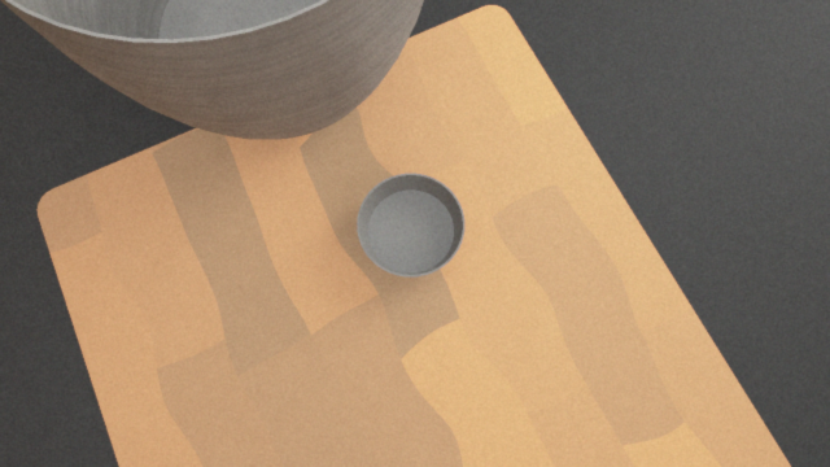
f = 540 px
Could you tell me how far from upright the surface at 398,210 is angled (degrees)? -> 90
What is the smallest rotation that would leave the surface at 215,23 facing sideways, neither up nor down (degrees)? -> 90
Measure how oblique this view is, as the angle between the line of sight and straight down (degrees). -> 15
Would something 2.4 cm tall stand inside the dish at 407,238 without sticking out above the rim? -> No.
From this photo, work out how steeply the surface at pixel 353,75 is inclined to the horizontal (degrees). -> 81
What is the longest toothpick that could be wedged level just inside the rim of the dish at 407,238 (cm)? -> 5.7
